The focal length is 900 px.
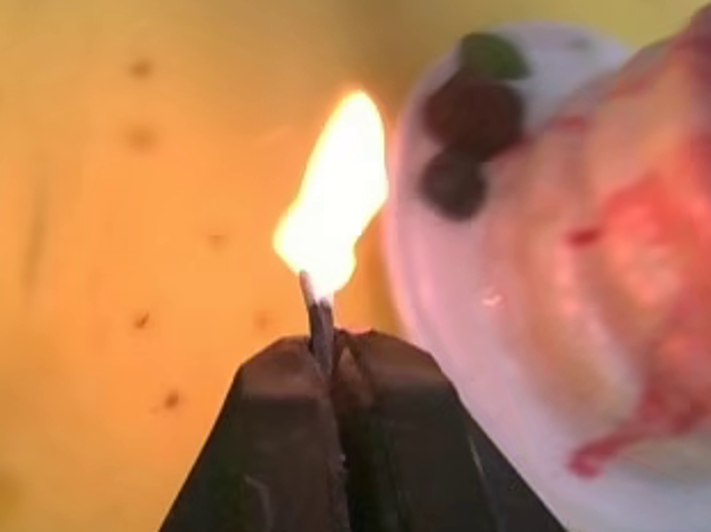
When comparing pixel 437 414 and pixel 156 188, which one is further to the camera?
pixel 156 188

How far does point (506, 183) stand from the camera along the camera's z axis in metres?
0.19

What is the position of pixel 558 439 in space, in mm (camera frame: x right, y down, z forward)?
(39, 35, 181)

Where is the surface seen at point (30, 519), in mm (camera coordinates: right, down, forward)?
(-51, 40, 135)

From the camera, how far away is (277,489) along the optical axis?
68mm

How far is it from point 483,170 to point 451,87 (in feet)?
0.06

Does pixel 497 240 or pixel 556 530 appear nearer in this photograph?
pixel 556 530

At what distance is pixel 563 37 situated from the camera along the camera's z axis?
0.21 m

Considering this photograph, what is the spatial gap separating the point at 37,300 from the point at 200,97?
0.05m

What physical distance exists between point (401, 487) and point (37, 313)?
0.308 ft

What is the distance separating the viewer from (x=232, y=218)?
17.0 centimetres

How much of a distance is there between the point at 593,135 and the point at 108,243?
0.09 meters

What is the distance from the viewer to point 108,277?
15.3 centimetres

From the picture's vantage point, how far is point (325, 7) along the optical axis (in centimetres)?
19.7

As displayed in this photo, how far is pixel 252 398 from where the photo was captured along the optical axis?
0.08 meters

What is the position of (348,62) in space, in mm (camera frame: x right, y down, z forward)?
(-2, -44, 196)

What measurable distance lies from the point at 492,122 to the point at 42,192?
0.304 ft

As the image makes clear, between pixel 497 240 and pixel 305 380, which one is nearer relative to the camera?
pixel 305 380

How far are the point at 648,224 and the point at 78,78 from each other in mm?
105

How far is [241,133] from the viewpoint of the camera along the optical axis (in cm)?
17.6

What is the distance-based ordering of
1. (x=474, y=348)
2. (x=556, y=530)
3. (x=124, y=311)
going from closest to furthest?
1. (x=556, y=530)
2. (x=124, y=311)
3. (x=474, y=348)

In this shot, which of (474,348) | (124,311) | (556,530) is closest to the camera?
(556,530)

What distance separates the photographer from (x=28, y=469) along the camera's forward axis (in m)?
0.14
